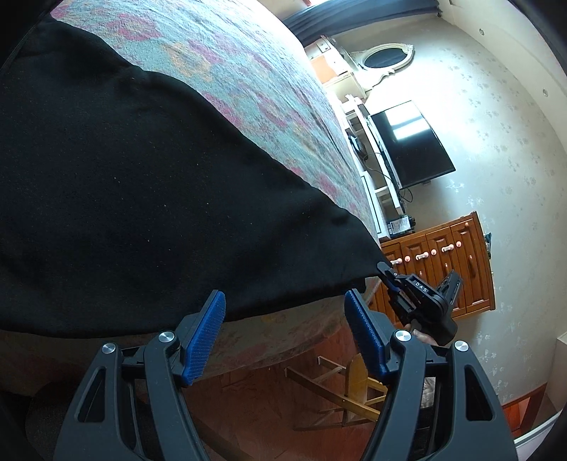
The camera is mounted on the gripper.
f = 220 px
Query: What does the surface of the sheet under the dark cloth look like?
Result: mottled blue and pink
Query: Measure how far the dark television @ column 411, row 145 and the surface at column 440, row 139 are from each other.
Result: about 41.1 cm
Query: Please identify which of the surface at column 392, row 97 and the wooden stool @ column 351, row 387 is nearest the camera.
Result: the wooden stool @ column 351, row 387
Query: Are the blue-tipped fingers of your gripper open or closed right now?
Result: They are open, with a wide gap between the tips.
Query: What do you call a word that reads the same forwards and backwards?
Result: a palindrome
Query: How far is the spot @ column 450, row 262 away from the surface at column 343, row 344?
Result: about 84.4 cm
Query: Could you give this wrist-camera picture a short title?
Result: Dark cloth spread across a bed
